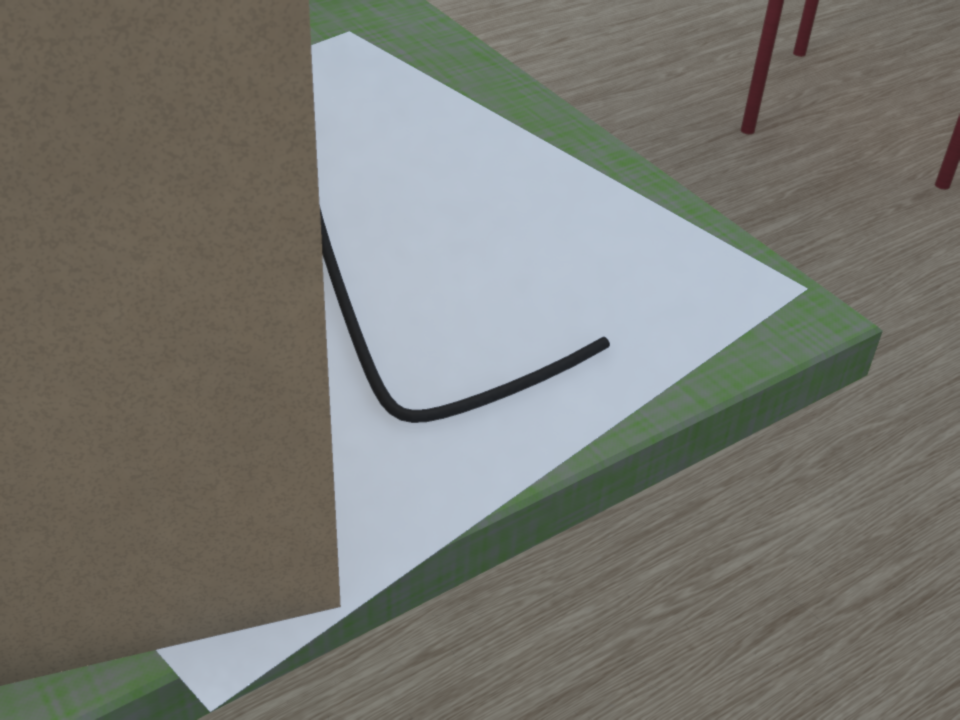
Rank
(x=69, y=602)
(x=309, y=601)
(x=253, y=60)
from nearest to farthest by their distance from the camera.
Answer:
(x=253, y=60), (x=69, y=602), (x=309, y=601)

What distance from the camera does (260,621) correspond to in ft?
1.242

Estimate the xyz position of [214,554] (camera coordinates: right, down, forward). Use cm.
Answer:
(-7.8, 5.7, 35.1)

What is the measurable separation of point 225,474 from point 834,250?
187.8cm

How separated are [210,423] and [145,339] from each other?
35mm

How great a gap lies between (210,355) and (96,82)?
0.263 ft

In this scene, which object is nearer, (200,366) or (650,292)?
(200,366)

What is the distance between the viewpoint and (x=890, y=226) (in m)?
2.129

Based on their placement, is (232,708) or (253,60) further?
(232,708)

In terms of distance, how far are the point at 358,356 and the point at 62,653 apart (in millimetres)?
165

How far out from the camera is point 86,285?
0.278 meters

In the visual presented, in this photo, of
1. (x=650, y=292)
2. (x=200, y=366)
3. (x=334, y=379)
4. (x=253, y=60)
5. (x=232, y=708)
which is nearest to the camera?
(x=253, y=60)

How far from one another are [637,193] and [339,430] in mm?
211

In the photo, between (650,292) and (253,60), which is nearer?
(253,60)

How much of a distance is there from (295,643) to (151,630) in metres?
0.044

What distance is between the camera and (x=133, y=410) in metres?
0.306

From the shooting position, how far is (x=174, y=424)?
314 mm

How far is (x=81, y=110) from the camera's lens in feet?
0.818

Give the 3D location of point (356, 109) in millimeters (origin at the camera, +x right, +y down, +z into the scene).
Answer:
(-65, -131, 624)

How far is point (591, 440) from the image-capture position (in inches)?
17.67

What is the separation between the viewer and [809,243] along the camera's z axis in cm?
207.8

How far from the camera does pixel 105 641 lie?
361 mm

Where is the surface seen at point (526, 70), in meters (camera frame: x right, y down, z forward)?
(0.097, -0.607, 2.503)
